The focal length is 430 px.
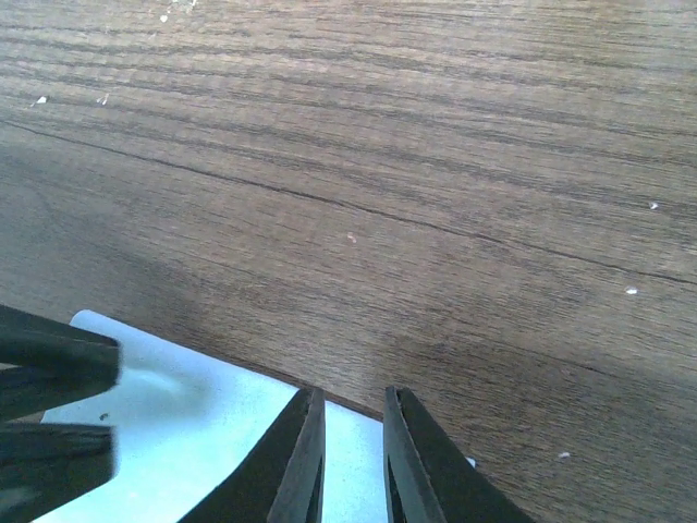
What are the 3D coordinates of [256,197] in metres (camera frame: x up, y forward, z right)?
(0.023, 0.154, -0.033)

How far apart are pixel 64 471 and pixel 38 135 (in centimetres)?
16.1

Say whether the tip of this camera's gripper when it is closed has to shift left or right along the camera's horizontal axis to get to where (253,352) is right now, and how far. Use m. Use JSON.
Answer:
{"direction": "left", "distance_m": 0.032}

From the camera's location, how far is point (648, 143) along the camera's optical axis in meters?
0.130

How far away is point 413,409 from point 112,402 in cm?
10.9

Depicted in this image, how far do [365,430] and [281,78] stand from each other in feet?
0.438

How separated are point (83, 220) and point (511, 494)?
17.7cm

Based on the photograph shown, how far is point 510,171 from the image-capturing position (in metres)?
0.137

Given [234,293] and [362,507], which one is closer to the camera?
[362,507]

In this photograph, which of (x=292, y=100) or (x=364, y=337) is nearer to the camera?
(x=364, y=337)

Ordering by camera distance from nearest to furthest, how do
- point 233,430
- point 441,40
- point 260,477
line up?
point 260,477 < point 233,430 < point 441,40

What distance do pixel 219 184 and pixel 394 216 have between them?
0.068 metres

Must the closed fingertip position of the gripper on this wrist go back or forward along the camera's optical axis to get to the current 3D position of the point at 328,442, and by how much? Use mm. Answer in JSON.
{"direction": "forward", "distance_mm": 28}

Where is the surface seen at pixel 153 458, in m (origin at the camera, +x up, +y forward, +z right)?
(-0.061, 0.131, -0.060)

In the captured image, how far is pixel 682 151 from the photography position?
0.128m

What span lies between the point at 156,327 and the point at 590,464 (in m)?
0.138

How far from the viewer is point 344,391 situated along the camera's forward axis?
127 millimetres

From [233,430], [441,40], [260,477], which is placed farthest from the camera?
[441,40]

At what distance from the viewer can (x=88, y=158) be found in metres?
0.177

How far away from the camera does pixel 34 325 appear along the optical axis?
99 millimetres

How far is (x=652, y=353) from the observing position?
0.372ft

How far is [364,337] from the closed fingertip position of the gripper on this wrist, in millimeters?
38

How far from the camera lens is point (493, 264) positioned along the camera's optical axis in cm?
12.9

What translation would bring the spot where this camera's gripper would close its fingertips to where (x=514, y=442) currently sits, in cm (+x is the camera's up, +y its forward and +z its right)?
(-1.5, 1.9, 4.4)

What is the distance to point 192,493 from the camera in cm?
12.7

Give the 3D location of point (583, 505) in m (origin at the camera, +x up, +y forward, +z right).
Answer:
(-0.062, 0.107, 0.060)

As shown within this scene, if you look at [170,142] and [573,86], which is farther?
[170,142]
